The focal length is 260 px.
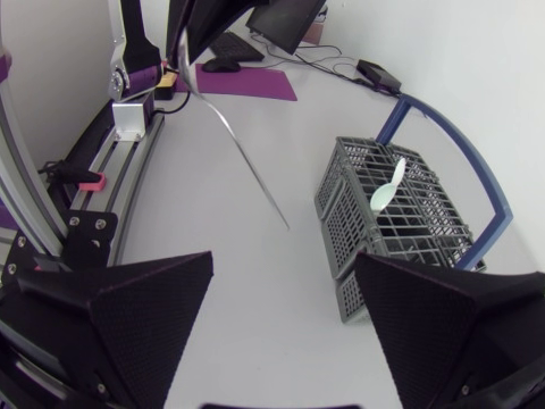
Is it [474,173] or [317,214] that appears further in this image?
[474,173]

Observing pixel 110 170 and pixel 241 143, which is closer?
pixel 110 170

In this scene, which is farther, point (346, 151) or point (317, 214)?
point (317, 214)

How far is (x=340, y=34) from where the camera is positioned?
155.7 centimetres

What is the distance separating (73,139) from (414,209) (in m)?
1.99

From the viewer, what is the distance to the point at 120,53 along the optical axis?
11.45 inches

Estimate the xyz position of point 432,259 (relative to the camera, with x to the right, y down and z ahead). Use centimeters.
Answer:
(15.6, 5.7, 21.6)

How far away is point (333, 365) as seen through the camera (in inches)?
9.52

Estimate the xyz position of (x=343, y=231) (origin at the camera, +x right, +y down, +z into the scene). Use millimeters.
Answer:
(84, 32, 299)

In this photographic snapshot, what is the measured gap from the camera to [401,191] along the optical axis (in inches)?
10.96

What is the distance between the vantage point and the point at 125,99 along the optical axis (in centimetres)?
33.9

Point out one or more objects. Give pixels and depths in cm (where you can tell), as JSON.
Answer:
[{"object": "basket", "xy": [400, 228], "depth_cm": 23.7}, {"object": "spoon", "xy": [388, 188], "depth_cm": 23.2}, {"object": "utensil", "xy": [242, 149]}]

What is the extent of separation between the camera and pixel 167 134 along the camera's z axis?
0.46 meters

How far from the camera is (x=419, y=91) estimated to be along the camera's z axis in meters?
0.88

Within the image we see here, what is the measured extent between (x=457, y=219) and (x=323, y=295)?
0.20 meters

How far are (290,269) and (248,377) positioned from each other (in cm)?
14.6

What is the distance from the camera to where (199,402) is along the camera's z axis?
0.19m

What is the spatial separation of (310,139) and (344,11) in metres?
1.62
